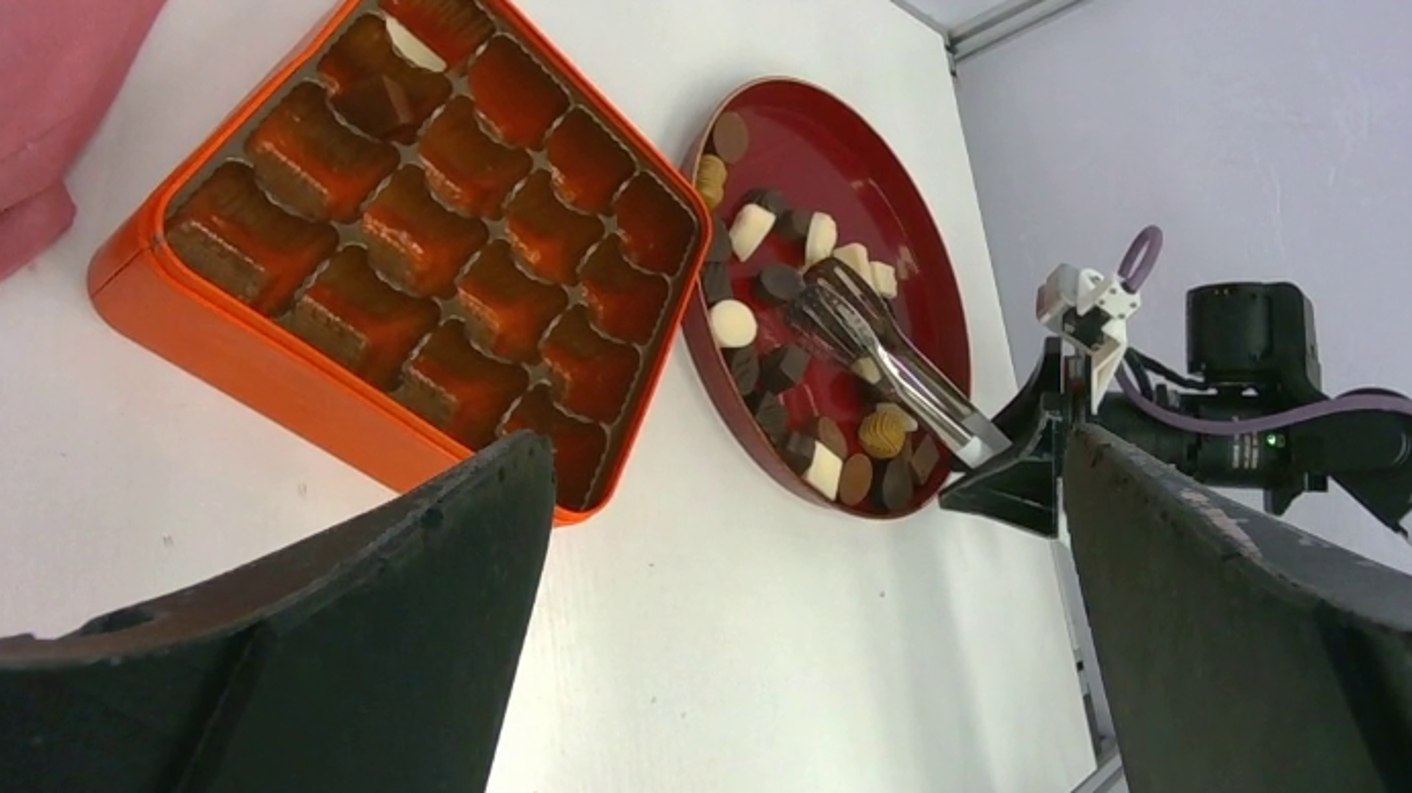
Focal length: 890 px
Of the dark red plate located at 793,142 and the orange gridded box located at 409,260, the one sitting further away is the dark red plate.
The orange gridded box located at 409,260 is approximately 0.183 m in width.
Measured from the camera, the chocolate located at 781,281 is 0.545 m away.
